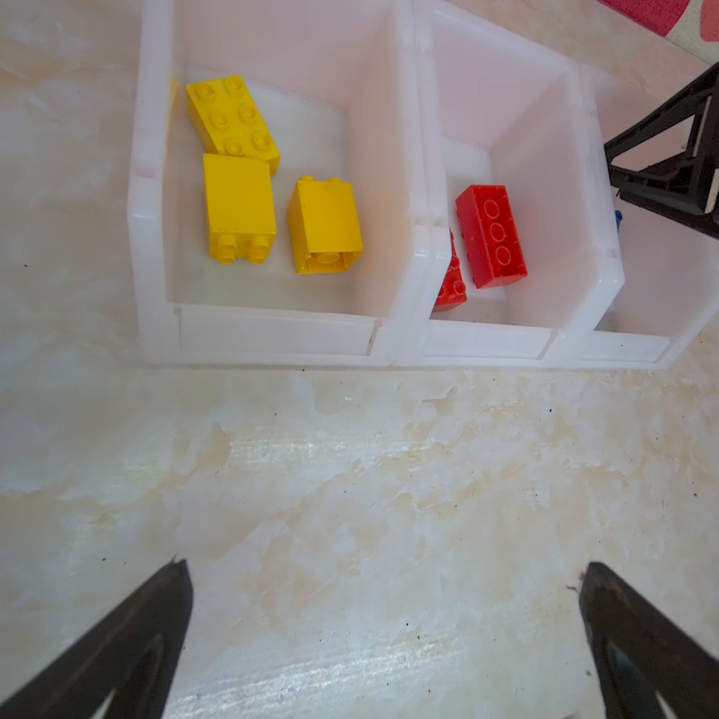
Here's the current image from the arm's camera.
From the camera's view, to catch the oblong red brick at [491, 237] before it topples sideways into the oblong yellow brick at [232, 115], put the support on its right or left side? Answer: Left
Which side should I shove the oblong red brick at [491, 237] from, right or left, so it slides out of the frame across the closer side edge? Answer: Left
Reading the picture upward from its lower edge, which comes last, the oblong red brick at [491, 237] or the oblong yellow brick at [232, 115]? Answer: The oblong yellow brick
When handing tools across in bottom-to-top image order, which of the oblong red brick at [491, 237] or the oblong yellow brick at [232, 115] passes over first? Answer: The oblong red brick
